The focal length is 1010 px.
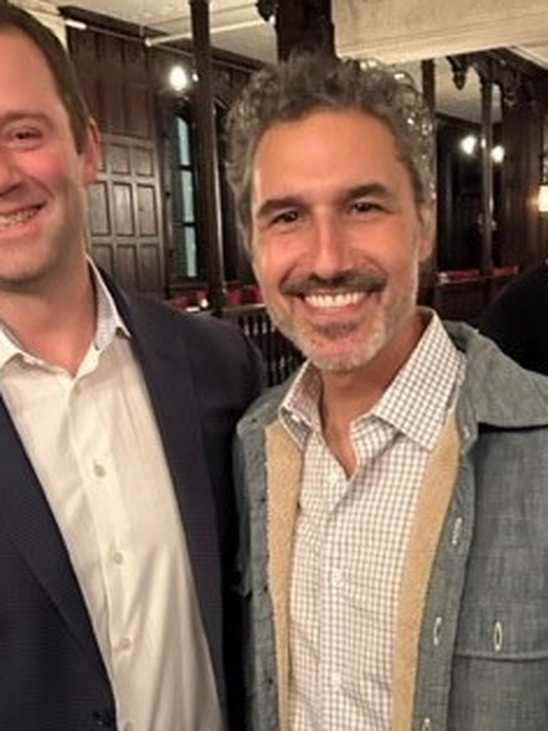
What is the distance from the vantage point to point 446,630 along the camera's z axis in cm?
102

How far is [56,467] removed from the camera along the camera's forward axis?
1.28 m

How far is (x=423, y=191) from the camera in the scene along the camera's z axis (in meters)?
1.26

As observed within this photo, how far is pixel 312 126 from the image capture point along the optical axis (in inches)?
46.9

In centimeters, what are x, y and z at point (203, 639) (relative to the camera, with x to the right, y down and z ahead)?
(-9, 36, 132)

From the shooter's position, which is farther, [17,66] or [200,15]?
[200,15]

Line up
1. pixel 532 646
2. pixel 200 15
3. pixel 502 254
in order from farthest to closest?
pixel 502 254 → pixel 200 15 → pixel 532 646

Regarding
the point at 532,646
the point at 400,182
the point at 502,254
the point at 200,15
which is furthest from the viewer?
the point at 502,254

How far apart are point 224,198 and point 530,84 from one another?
4893 millimetres

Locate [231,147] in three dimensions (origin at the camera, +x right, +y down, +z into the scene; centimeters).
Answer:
(-6, -28, 136)

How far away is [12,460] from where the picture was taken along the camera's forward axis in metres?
1.20

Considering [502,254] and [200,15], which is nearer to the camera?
[200,15]

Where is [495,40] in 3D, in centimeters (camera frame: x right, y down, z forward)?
(170, -248, 825)

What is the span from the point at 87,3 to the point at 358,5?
2451mm

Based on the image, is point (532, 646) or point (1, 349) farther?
point (1, 349)

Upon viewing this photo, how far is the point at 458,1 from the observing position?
26.0 feet

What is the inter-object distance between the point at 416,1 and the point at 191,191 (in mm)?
4184

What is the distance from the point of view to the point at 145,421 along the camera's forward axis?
137 cm

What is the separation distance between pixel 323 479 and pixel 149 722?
15.6 inches

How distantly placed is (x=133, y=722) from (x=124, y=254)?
9.08 metres

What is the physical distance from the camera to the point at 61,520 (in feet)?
4.10

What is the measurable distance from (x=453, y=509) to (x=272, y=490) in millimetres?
258

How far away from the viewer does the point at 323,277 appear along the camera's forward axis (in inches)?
45.7
